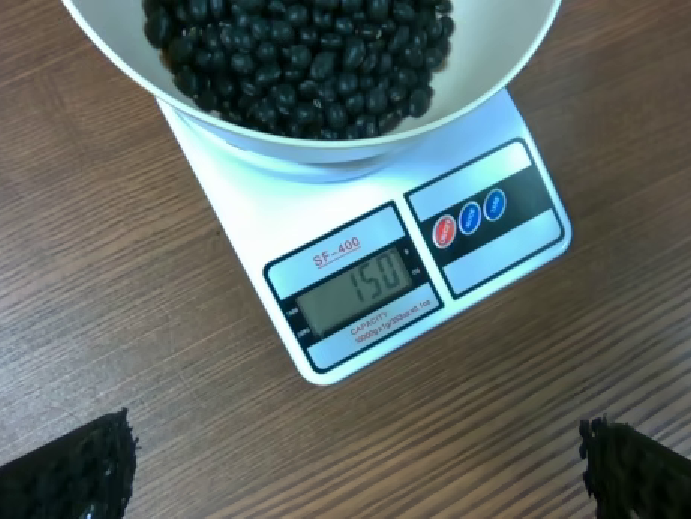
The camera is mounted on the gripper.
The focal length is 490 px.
> Align with the bowl at x=501, y=24: left or right?
right
> How far should I advance the hand so its fingertips are level with the grey digital display at x=372, y=284? I need it in millimeters. Roughly is fine.
129 mm
> Relative to my fingertips, how far to the side is the grey digital display at x=372, y=284? I need it in millimeters. Roughly is fine.
right by 1 mm
> sideways offset the white scale at x=375, y=252 vs gripper
I need it in millimeters. Roughly is fine.
right by 2 mm
> Do the fingers need to come up or go down in the wrist cam's view to aim at the bowl at x=501, y=24?
up
